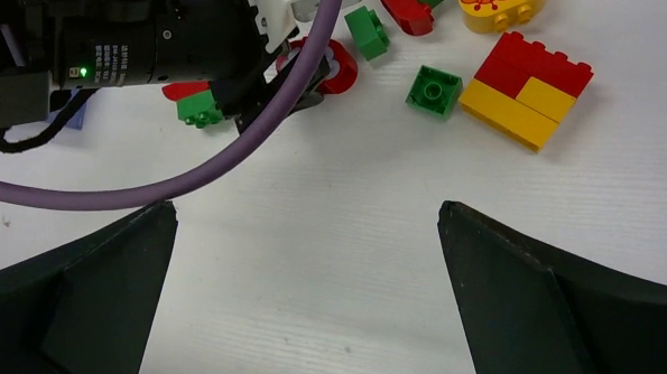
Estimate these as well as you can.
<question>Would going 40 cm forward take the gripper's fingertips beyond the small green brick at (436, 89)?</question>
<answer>yes</answer>
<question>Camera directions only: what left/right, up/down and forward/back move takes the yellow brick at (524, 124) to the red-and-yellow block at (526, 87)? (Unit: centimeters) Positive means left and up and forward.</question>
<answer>-0.3, +2.5, +0.3</answer>
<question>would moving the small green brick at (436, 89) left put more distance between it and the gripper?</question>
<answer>no</answer>
